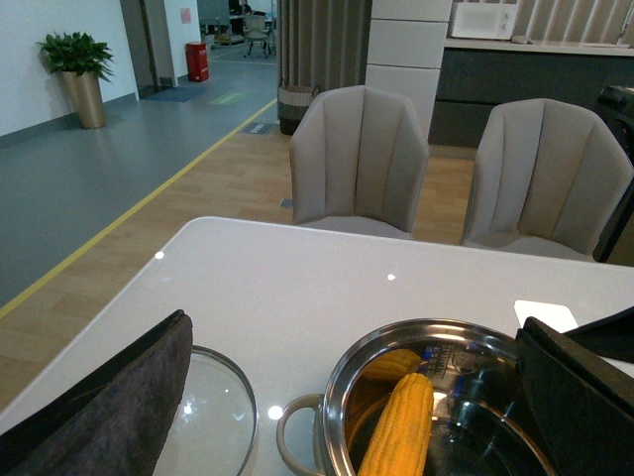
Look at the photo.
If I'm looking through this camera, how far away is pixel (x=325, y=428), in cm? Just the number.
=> 31.4
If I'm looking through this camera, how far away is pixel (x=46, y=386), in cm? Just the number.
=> 49.4
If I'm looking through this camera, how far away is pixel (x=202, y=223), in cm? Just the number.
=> 86.8
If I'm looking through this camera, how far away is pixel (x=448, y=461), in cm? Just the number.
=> 38.8
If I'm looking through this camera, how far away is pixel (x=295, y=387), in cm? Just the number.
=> 50.5
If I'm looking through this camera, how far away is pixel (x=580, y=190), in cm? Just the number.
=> 128.4
